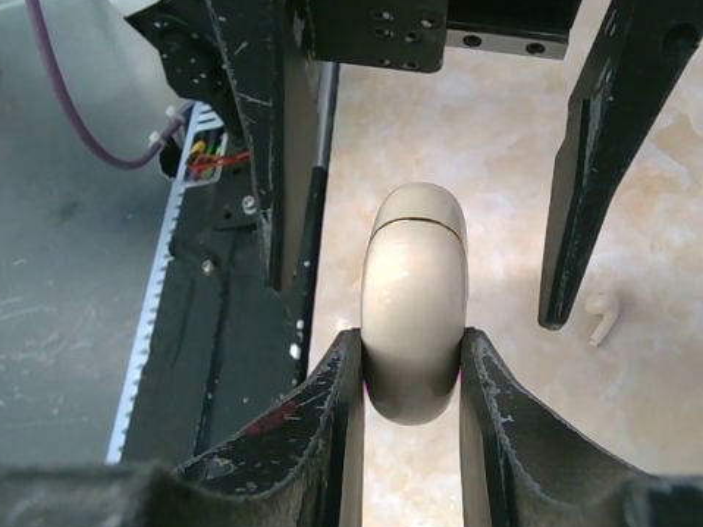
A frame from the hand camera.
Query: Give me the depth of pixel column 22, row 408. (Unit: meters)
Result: 0.471 m
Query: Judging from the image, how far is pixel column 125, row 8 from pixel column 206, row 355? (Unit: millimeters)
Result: 218 mm
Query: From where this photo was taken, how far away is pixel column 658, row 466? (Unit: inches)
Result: 11.8 in
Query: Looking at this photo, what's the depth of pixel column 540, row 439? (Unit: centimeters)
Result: 8.3 cm
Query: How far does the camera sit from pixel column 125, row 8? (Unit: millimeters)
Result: 390 mm
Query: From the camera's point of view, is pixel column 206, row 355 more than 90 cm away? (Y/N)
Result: N
